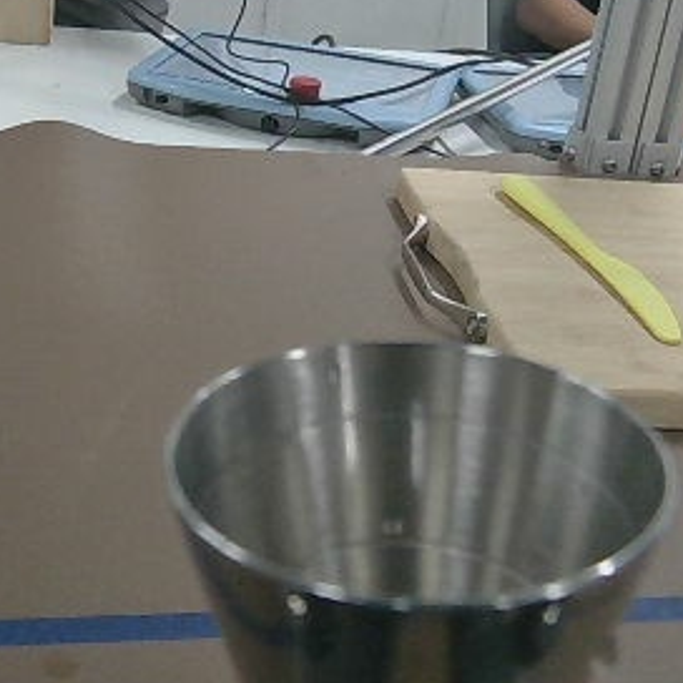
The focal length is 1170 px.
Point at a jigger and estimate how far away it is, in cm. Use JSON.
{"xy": [420, 523], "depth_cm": 14.2}
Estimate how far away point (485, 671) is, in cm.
11.4
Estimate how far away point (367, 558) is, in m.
0.142
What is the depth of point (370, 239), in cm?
59.7
